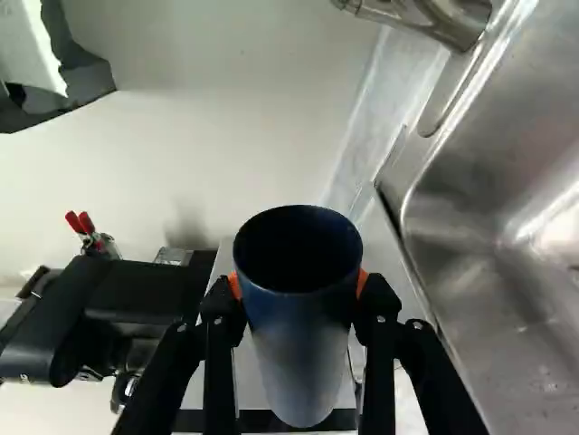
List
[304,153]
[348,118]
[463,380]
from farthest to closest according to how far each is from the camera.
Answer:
[304,153] > [348,118] > [463,380]

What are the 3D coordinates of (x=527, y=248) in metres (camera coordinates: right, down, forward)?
(0.369, 0.036, 0.337)

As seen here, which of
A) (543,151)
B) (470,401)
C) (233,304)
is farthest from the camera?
(543,151)

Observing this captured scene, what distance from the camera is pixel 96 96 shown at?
335 mm

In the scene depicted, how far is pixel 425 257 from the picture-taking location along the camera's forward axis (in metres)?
0.328

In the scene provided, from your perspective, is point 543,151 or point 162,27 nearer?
point 543,151

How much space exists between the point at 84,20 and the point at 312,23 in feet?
1.164

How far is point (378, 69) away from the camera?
350 mm

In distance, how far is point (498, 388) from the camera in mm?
254

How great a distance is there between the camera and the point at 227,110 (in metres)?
0.412

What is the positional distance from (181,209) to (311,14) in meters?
0.506

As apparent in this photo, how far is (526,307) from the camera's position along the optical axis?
0.278 meters

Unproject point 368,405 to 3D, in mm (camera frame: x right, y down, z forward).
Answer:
(28, 70, 84)

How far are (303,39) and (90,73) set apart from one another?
33.3 cm

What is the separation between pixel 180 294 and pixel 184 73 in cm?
42.1

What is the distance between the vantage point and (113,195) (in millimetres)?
544

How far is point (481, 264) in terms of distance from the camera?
13.07 inches

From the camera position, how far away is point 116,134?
440 millimetres

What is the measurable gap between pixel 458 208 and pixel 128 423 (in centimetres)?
45.0

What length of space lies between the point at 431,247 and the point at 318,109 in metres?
0.318

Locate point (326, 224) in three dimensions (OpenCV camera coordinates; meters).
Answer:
(0.021, -0.001, 0.157)

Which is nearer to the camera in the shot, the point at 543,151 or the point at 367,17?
the point at 367,17

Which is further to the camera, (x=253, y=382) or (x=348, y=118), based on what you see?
(x=348, y=118)
